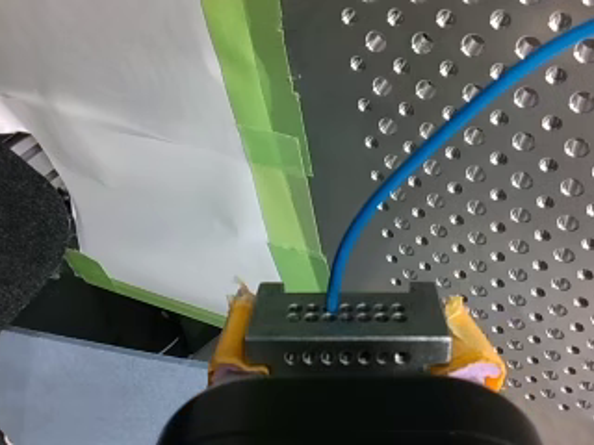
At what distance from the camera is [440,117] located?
0.236 meters

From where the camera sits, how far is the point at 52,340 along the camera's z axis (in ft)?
1.853

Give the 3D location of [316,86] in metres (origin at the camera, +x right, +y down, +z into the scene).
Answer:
(0.009, -0.063, 0.260)

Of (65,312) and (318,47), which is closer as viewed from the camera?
(318,47)

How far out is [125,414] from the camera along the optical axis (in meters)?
0.592

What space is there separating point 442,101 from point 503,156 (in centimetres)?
3.7

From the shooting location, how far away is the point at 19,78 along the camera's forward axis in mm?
434

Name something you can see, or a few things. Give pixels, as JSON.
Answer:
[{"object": "blue cable", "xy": [424, 158]}]

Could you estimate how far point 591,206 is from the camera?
0.230 metres

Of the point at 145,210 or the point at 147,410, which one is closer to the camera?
the point at 145,210

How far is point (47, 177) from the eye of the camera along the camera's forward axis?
565mm

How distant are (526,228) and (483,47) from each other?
0.090m

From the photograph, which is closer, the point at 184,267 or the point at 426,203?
the point at 426,203

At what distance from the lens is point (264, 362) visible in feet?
0.373

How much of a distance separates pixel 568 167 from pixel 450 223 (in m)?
0.068

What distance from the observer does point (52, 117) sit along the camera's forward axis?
44.9 cm

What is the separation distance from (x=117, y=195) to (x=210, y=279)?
0.099m

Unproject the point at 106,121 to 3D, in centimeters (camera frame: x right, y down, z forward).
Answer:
(-12.9, -6.9, 39.5)
